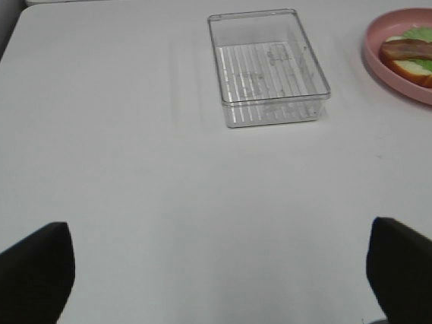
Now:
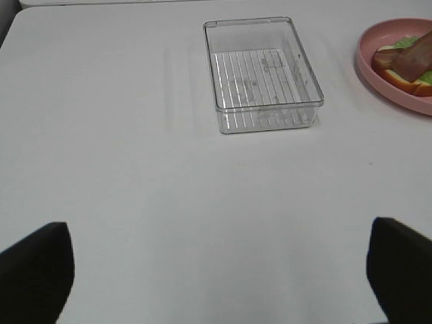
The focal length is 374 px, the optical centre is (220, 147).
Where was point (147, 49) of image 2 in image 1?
[152, 44]
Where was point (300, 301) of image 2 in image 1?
[308, 296]
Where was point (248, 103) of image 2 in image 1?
[254, 96]
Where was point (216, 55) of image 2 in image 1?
[221, 49]
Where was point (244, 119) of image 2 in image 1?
[250, 113]
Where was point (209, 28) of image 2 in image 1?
[213, 22]
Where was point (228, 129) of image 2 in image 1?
[235, 123]
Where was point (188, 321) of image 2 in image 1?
[196, 316]
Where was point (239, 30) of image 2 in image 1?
[244, 23]
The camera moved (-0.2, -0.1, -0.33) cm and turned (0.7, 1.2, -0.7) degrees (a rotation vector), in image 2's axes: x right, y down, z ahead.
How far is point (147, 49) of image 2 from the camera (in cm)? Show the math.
Match in image 1: (152, 44)
Lens distortion: small
Without the rotation = (152, 44) rotated by (-0.7, -1.2, 0.7) degrees = (145, 48)
Parallax in x = 145 - 147 = -2 px, too small to triangulate
Depth by eye: about 59.7 cm
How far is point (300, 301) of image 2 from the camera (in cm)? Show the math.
Match in image 1: (308, 296)
Lens distortion: small
Without the rotation = (308, 296) rotated by (-0.7, -1.2, 0.7) degrees = (298, 302)
Parallax in x = 298 - 300 = -2 px, too small to triangulate
Depth by eye: about 34.5 cm
